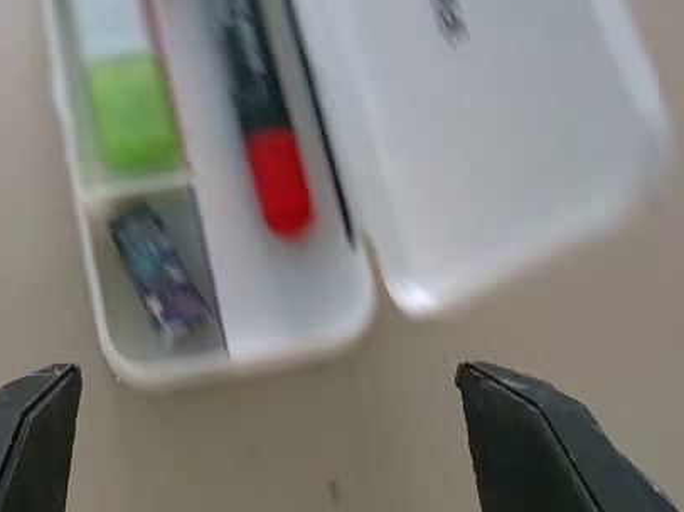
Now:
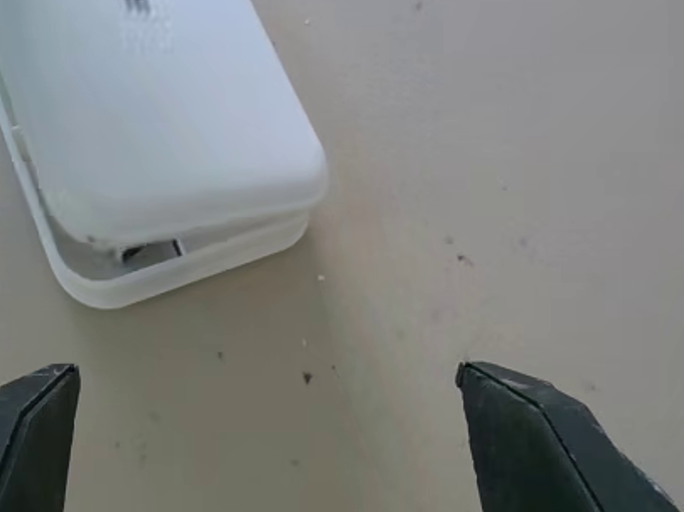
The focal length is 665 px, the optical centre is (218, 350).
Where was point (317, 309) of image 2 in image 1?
[354, 419]
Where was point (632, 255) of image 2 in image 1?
out of view
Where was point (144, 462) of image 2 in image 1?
out of view
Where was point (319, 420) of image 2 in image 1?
out of view
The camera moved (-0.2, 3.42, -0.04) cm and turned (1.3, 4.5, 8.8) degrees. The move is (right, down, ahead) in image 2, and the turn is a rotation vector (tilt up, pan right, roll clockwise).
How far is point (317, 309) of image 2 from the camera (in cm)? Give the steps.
Match in image 1: (354, 419)
Lens distortion: small
With the camera's turn undone = (354, 419) rotated by (-1.3, -4.5, -8.8) degrees = (311, 416)
Shift in y = 416 - 309 = 107 px
Pixels from centre = 416 - 350 = 66 px
Depth = (focal length × move down - pixels from centre × move ahead) / shift = (665 × 3.42 - 66 × (-0.04)) / 107 = (2274.3 - (-2.64)) / 107 = 2276.94 / 107 = 21.3 cm
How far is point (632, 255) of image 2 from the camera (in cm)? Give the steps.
Match in image 1: out of view, so can't triangulate
Depth by eye ≈ 22.0 cm
